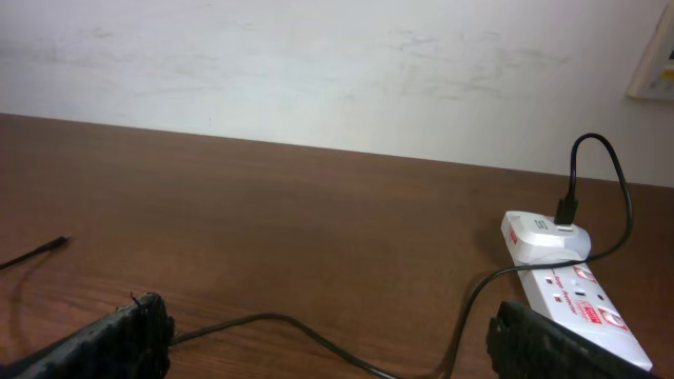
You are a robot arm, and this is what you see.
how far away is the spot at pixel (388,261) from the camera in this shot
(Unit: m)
That's 0.372m.
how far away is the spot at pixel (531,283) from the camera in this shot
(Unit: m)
That's 0.324m.
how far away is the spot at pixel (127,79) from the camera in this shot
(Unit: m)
That's 0.639m.
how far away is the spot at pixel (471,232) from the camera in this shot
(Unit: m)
That's 0.427m.
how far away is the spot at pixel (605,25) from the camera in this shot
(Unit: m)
That's 0.476m.
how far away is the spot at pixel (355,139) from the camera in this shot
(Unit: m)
That's 0.620m.
